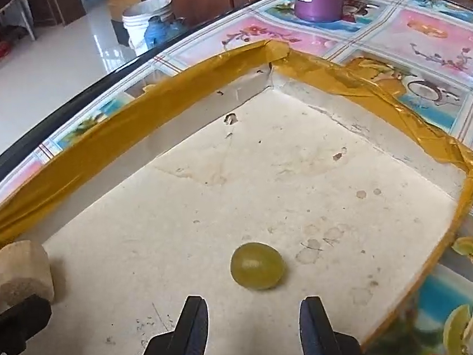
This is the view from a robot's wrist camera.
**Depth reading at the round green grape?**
16.4 cm

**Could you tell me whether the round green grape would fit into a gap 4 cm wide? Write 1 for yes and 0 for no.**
1

